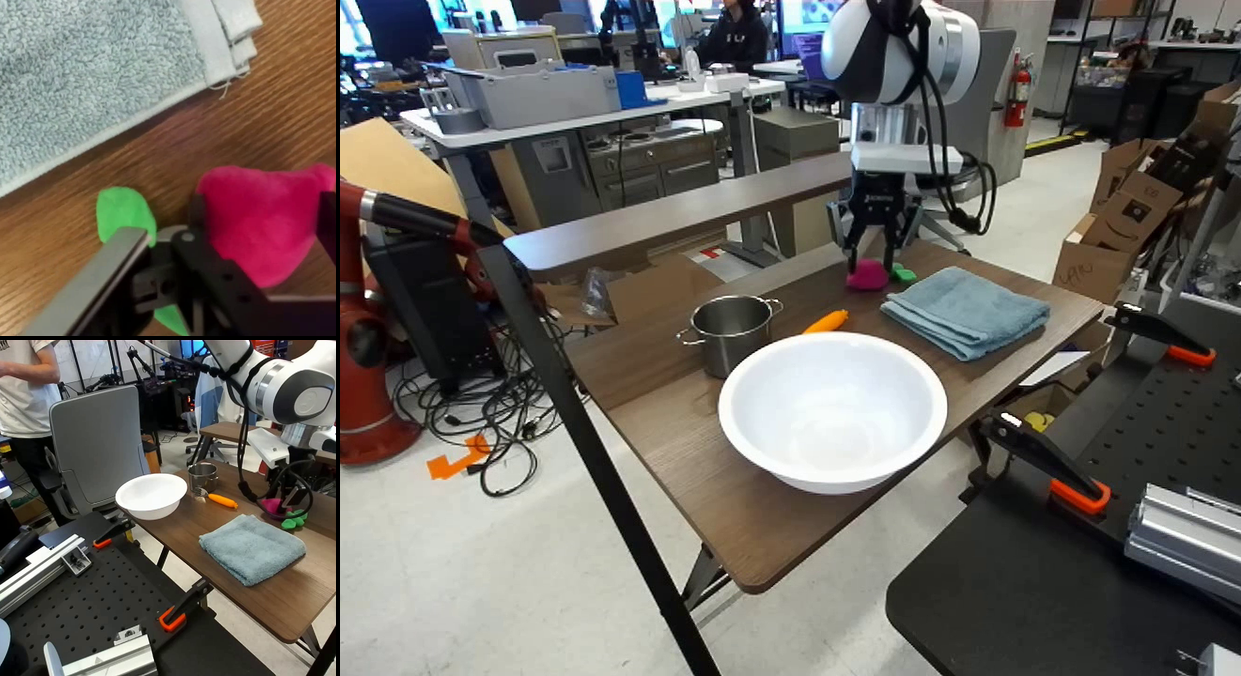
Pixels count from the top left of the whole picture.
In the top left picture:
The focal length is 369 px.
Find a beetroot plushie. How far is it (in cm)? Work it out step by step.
Pixel: (260, 229)
Edges: (266, 171), (269, 286)
Span in pixels = √((269 - 266)² + (286 - 171)²) = 115 px
Real span ≈ 5.0 cm
Distance = focal length · real span / span in pixels = 369 · 5.0 / 115 = 16.0 cm
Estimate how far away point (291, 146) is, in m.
0.192
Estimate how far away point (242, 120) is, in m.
0.188
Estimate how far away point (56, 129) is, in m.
0.160
